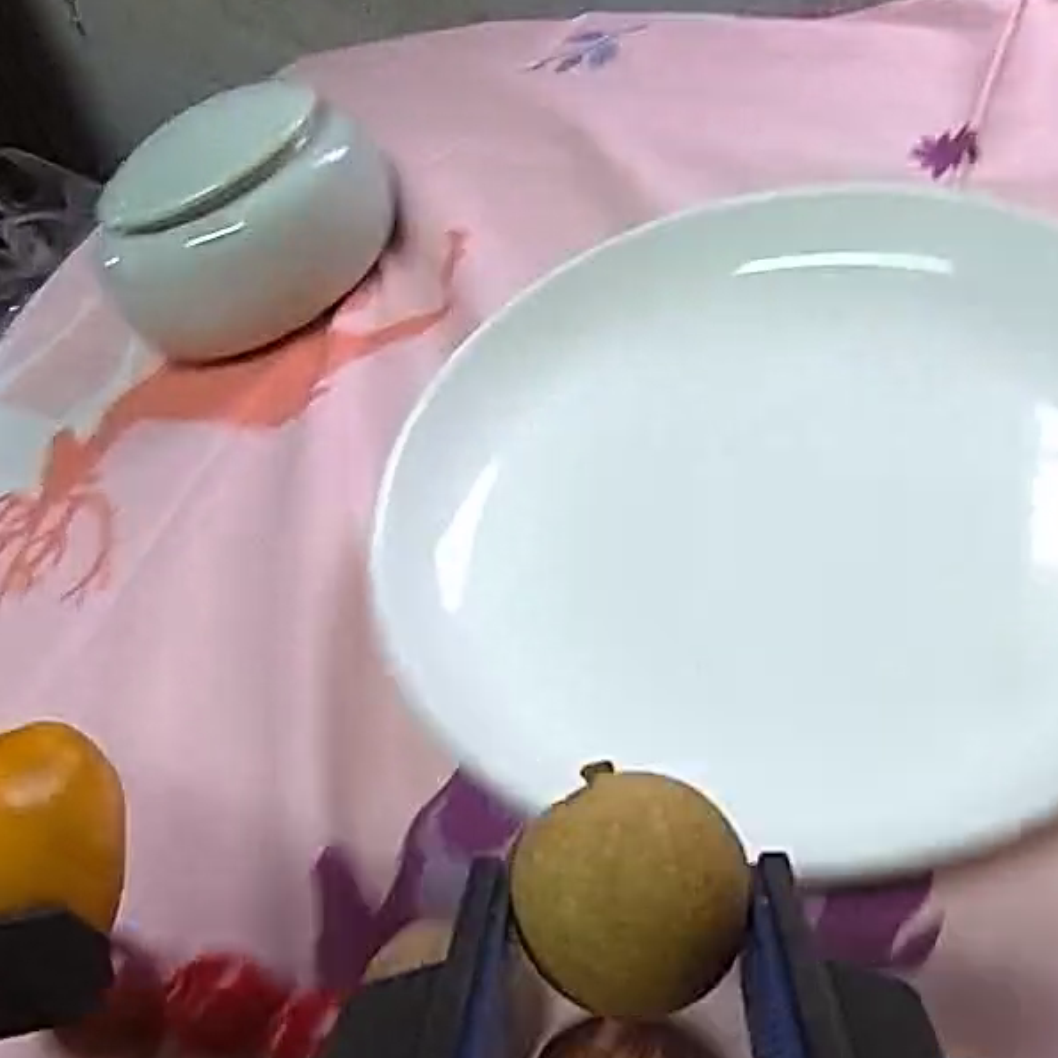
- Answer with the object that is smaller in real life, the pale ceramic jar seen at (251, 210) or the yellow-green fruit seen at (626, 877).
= yellow-green fruit
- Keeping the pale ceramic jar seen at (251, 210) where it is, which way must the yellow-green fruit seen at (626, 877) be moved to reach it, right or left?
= left
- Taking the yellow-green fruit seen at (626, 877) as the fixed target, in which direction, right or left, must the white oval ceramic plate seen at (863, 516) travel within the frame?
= left
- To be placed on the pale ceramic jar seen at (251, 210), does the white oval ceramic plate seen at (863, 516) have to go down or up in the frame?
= up
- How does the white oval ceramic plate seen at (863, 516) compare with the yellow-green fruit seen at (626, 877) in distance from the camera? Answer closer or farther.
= farther
